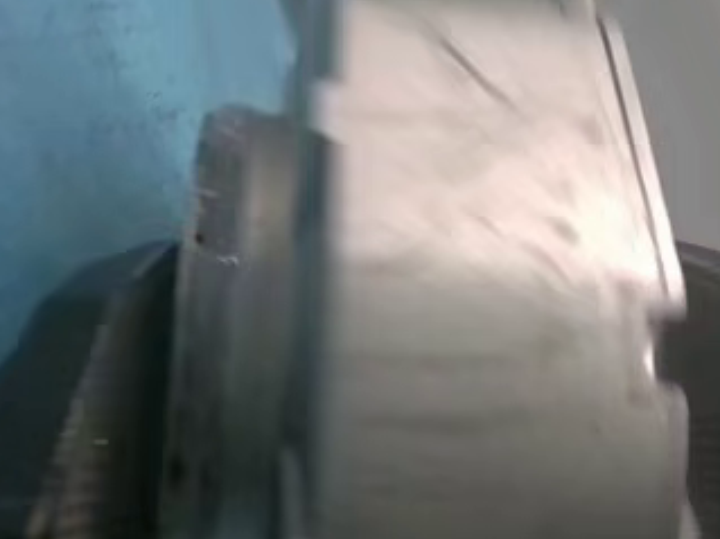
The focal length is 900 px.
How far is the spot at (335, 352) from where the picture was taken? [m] The spot at (335, 352) has a depth from the camera of 0.071 m.
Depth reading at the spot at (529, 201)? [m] The z-distance from the camera to the spot at (529, 201) is 0.079 m.
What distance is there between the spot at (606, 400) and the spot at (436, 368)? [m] Straight-line distance, the spot at (606, 400) to the spot at (436, 368): 0.014 m.
